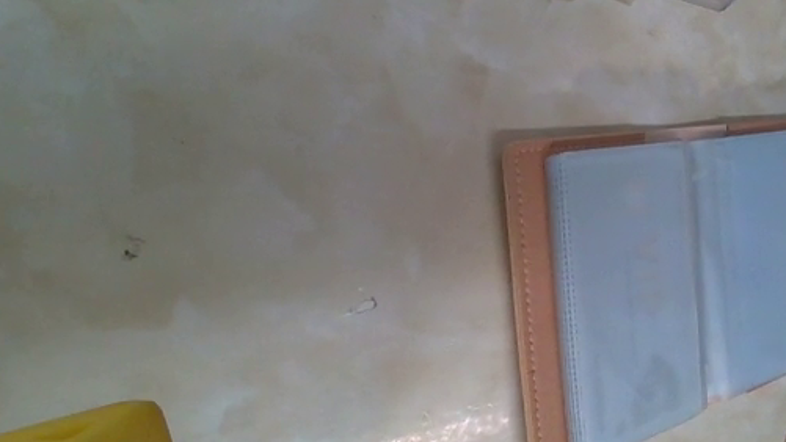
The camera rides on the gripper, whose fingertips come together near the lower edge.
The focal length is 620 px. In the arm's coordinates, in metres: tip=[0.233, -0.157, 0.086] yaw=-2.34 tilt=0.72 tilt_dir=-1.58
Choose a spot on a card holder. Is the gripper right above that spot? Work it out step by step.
Card holder: pixel (669, 293)
Going straight down, the gripper lands at: (317, 350)
Offset right in the picture ≈ 0.115 m
Offset up in the picture ≈ 0.009 m
Picture right, in the arm's axes = (cos(yaw), sin(yaw)) = (cos(-2.34), sin(-2.34)) = (-0.696, -0.718)
Picture up, in the arm's axes = (-sin(yaw), cos(yaw)) = (0.718, -0.696)
Move = offset right × picture right + offset up × picture up = 0.115 × (-0.696, -0.718) + 0.009 × (0.718, -0.696) = (-0.074, -0.089) m
Goal = tip + move = (0.233, -0.157) + (-0.074, -0.089) = (0.159, -0.246) m
Distance to move = √((-0.074)² + (-0.089)²) = 0.116 m
Lined up (within 0.02 m)? 0.116 ≥ 0.02, so no
